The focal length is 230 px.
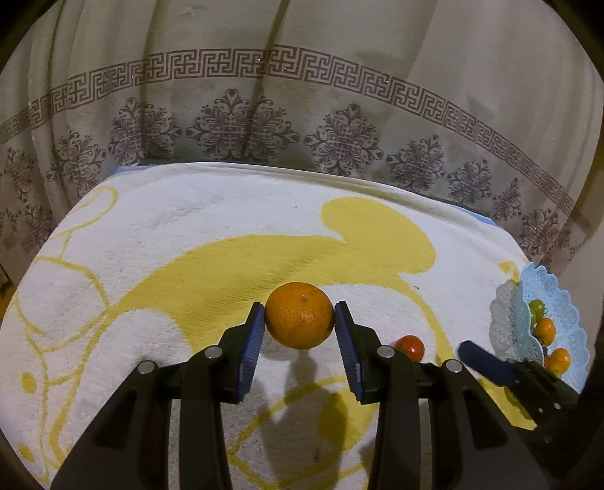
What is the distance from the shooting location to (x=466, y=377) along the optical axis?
54 mm

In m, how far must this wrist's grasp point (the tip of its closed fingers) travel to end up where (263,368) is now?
0.05

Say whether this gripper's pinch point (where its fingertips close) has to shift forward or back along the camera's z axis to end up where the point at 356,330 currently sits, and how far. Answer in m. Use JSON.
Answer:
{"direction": "back", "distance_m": 0.039}

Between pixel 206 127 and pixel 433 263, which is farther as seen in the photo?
pixel 206 127

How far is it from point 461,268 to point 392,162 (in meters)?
0.22

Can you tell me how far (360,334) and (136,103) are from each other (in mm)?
443

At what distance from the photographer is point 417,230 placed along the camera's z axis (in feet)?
0.96

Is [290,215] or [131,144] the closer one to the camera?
[290,215]

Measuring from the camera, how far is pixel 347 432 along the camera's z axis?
0.12 m

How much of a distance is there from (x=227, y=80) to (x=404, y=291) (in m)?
0.37

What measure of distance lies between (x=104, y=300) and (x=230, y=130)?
31.0cm

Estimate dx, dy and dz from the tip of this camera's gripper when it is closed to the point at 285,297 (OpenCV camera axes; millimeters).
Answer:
(-7, -9, -12)

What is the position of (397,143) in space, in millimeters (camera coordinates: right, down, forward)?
(170, -182, 347)

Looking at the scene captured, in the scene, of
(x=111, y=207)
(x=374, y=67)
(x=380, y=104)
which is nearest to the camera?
(x=111, y=207)

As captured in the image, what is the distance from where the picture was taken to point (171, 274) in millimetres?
166

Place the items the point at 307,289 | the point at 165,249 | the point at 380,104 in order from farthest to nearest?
the point at 380,104, the point at 165,249, the point at 307,289

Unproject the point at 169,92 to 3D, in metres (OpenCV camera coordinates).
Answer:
(-0.203, -0.244, 0.259)

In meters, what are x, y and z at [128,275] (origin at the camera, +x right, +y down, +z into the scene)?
(-0.144, 0.023, 0.156)

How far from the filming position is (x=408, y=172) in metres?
0.39

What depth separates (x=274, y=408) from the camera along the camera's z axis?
0.12 meters

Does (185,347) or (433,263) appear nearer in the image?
(185,347)

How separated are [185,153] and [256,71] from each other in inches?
7.26

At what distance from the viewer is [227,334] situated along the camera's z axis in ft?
0.30

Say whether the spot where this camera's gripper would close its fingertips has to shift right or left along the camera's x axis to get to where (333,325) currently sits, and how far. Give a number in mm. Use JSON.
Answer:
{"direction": "right", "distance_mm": 19}

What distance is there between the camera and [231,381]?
67 millimetres

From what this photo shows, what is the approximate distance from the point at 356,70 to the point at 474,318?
36.8 cm

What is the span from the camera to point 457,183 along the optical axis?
40.5cm
